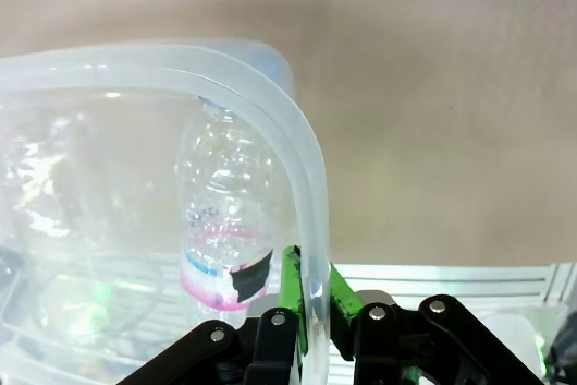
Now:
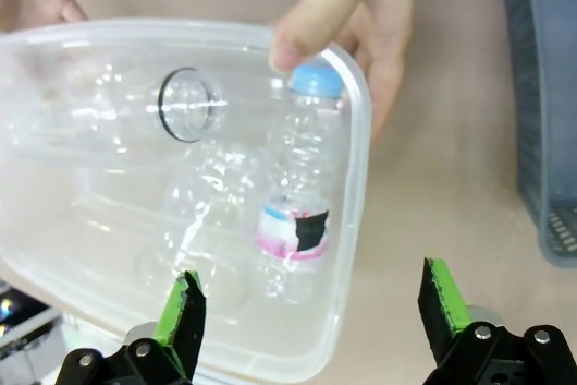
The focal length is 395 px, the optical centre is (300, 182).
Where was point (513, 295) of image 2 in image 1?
[534, 82]
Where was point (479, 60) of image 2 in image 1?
out of view
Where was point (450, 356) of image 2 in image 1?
on the gripper
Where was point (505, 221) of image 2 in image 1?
out of view
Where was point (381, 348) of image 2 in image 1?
[386, 175]
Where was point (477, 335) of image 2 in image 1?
on the gripper
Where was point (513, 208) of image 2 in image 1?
out of view
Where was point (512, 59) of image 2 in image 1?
out of view
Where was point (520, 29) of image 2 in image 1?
out of view
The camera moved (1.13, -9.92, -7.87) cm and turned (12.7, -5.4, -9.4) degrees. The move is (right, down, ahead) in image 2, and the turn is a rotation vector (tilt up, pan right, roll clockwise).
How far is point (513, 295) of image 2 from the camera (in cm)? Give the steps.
Match in image 1: (534, 82)
Lens distortion: too large to triangulate
Depth by eye ~ 34.5 cm
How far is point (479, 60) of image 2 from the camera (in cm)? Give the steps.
Match in image 1: out of view, so can't triangulate
Depth by eye ~ 31.6 cm
